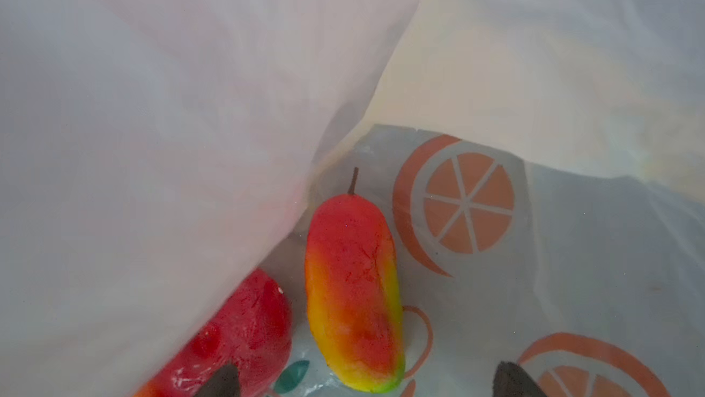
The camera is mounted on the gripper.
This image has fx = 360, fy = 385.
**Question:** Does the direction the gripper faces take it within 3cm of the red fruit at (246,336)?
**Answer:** No.

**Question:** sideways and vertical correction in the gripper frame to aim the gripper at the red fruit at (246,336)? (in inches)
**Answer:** The gripper should go 2.2in left and 2.1in down.

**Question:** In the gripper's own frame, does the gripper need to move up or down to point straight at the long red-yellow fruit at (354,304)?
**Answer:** It's down in the gripper's frame.

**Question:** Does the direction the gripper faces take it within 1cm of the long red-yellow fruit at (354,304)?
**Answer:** No.

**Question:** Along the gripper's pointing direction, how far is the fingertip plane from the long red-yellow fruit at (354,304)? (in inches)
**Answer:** 2.0in from the fingertips.

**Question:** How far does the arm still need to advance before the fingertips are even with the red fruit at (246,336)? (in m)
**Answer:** Roughly 0.056m ahead of the tips.

